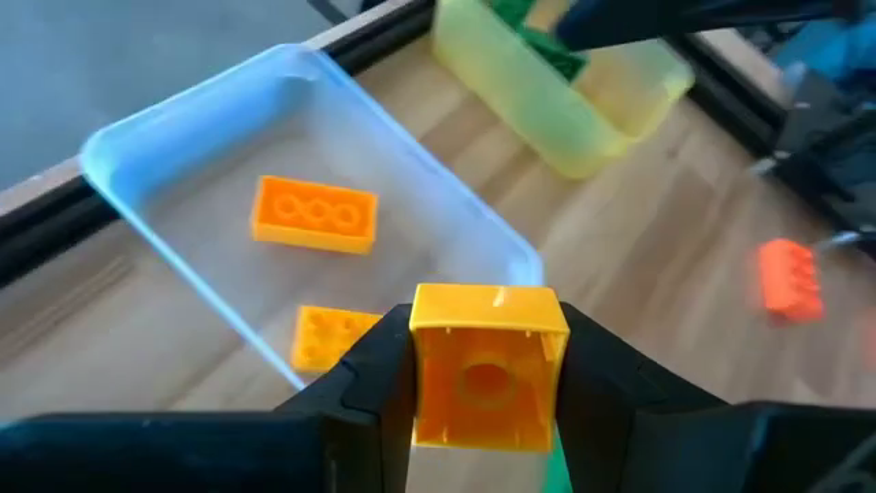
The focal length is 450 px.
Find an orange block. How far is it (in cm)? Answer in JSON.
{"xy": [308, 214], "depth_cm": 24.5}
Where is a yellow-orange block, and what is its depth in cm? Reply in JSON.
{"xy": [490, 329], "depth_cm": 8.4}
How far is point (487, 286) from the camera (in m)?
0.10
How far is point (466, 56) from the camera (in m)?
0.34
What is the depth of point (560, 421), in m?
0.09
